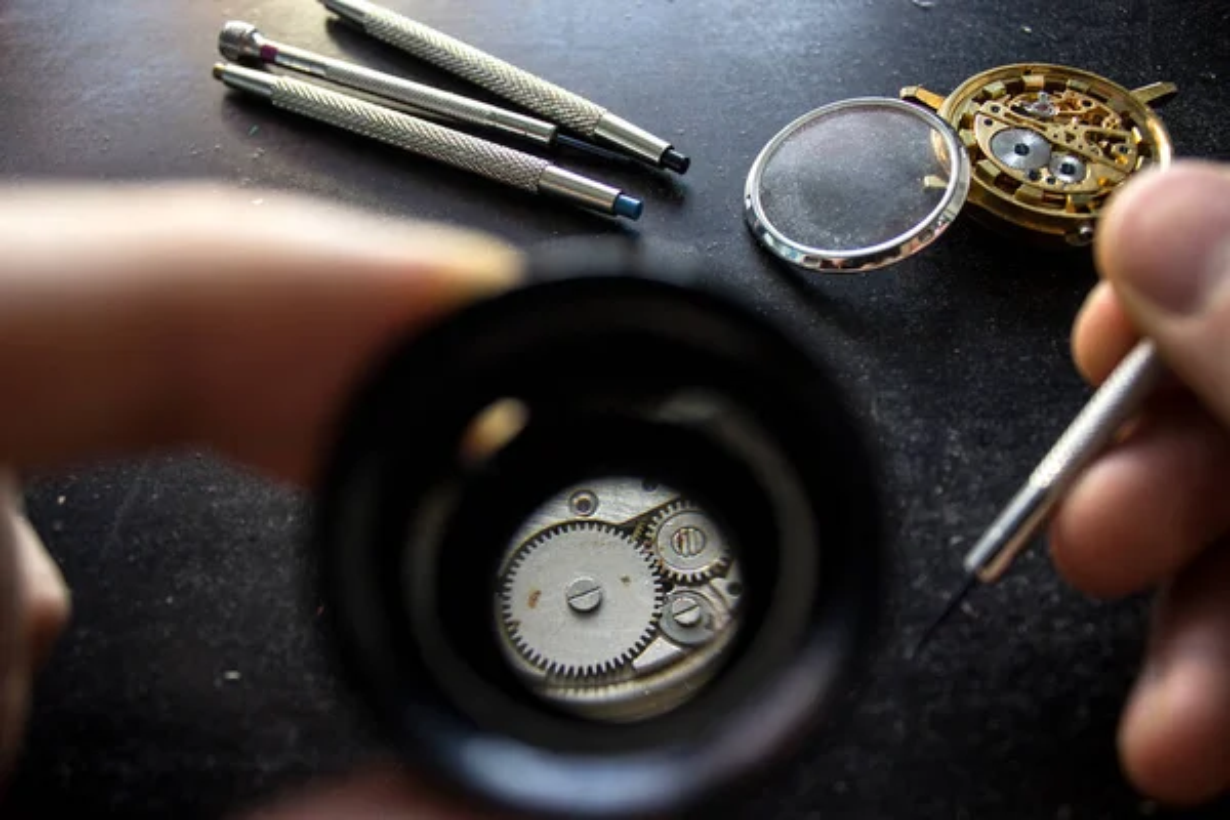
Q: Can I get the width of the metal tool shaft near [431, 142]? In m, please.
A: 0.005 m
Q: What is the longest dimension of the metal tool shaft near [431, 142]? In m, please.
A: 0.070 m
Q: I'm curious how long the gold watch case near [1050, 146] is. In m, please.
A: 0.042 m
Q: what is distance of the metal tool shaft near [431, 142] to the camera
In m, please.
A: 0.289 m
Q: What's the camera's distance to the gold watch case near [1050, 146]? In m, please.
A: 0.280 m
